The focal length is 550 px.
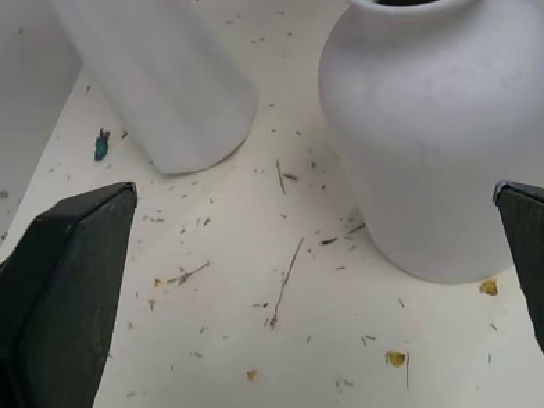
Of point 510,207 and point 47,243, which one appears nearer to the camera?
point 47,243

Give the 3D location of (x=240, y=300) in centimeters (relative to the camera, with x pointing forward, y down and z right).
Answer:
(21.7, 3.7, -1.2)

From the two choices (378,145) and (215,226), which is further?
(215,226)

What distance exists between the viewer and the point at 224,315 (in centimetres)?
21.6

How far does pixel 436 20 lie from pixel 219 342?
0.454ft

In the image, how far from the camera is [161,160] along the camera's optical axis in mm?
244

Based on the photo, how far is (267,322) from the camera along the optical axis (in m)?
0.210

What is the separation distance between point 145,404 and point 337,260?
3.53 inches

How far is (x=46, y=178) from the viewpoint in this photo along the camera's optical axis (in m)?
0.290

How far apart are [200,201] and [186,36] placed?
2.88 inches

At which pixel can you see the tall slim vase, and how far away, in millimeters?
[140,54], 207 millimeters

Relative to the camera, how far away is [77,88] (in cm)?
31.9

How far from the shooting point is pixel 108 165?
0.279 metres

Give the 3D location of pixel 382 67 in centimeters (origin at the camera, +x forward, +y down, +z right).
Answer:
(14.7, -3.7, 3.0)

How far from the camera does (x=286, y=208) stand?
0.756ft

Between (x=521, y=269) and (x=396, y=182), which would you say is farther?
(x=396, y=182)

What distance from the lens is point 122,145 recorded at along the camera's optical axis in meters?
0.283
